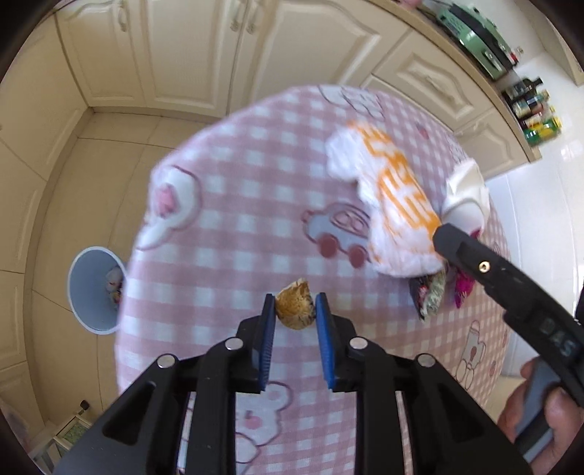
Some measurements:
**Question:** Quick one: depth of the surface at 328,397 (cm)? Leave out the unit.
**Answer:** 14

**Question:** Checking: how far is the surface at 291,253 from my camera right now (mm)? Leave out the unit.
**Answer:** 148

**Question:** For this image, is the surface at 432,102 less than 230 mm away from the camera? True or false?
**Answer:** False

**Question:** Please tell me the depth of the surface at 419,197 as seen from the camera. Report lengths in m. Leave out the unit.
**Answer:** 0.14

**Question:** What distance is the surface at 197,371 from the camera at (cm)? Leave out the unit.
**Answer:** 7

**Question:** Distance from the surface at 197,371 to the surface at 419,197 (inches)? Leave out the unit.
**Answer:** 6

